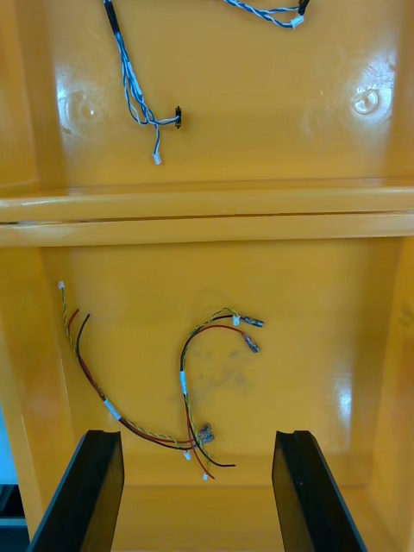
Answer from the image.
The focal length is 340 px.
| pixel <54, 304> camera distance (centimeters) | 29.9 |
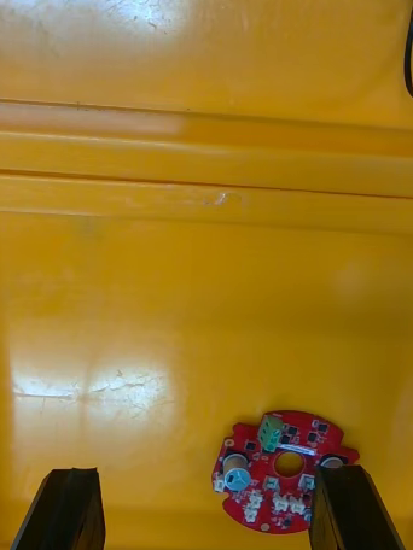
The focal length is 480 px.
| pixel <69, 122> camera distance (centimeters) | 19.9 |
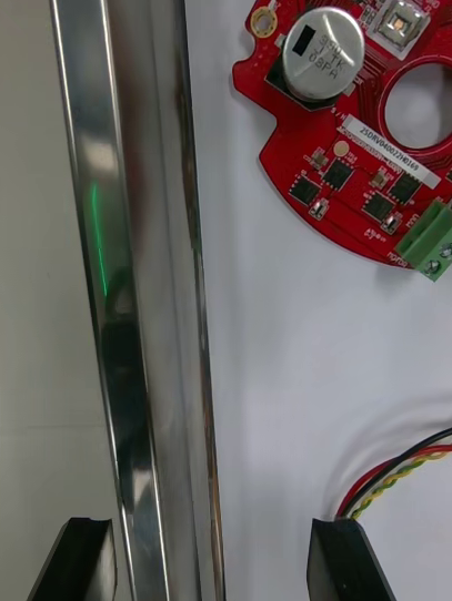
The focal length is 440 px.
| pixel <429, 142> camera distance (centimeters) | 10.9 |
